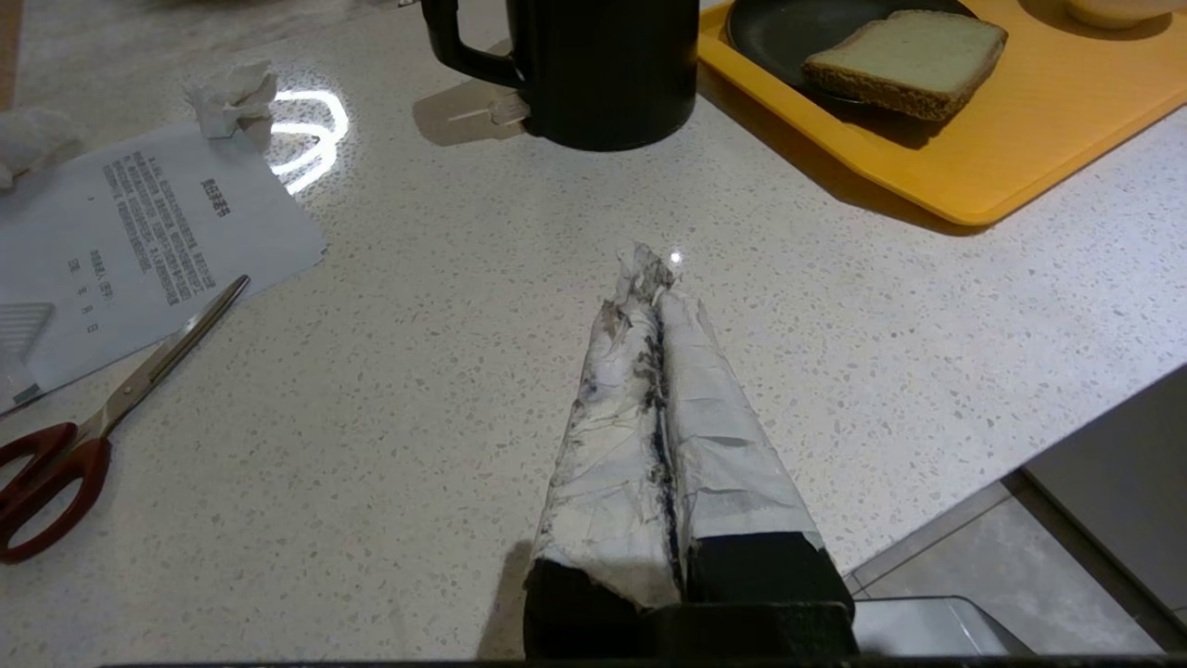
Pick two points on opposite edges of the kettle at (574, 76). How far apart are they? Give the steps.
Physical size ≈ 16.2 cm
Edge pixels: (469, 76), (695, 76)
Size in pixels = 695 - 469 = 226 px
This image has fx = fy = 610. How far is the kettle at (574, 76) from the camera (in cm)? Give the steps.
Depth = focal length × physical size / size in pixels = 610 × 16.2 / 226 = 43.7 cm
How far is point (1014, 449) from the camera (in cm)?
29.4
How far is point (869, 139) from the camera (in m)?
0.440
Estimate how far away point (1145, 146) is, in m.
0.420
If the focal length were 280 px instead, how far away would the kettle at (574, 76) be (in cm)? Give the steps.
Depth = focal length × physical size / size in pixels = 280 × 16.2 / 226 = 20.1 cm
